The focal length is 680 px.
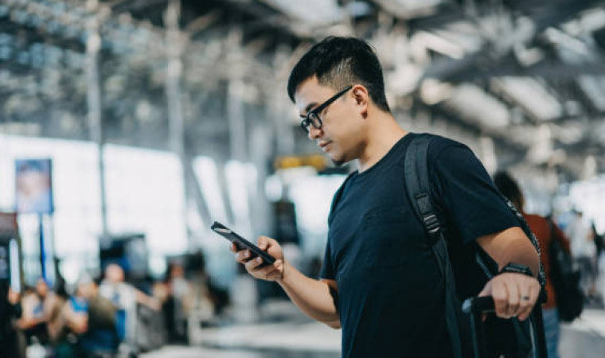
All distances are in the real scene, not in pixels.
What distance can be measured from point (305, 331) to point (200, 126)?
6.17 m

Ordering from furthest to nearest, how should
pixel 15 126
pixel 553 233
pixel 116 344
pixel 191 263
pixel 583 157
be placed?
1. pixel 583 157
2. pixel 191 263
3. pixel 15 126
4. pixel 116 344
5. pixel 553 233

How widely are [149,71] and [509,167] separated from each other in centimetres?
3621

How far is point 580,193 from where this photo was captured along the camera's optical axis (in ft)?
97.6

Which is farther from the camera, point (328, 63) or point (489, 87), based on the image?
point (489, 87)

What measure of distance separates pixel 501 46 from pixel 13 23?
35.9 ft

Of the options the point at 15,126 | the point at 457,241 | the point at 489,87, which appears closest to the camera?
the point at 457,241

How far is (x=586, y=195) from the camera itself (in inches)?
1164

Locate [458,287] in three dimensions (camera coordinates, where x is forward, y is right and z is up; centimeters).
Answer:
(160, 37, -26)

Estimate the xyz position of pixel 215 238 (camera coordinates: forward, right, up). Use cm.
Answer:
(1562, -201, -137)

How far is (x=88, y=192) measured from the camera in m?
11.6

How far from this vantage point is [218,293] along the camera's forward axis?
14.0 metres

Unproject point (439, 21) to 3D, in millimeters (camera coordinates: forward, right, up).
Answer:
(18500, 3751, 4316)

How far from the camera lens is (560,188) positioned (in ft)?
112

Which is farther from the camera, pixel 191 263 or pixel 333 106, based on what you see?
pixel 191 263

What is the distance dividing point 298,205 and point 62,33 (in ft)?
22.8

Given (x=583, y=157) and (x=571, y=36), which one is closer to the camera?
(x=571, y=36)

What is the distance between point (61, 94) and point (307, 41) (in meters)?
8.43

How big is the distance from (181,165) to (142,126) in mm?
1149

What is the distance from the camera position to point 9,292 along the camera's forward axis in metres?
5.15

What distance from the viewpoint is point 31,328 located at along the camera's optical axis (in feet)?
26.1

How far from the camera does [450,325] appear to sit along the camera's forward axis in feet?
5.09

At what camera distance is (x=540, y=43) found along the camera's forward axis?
63.6ft
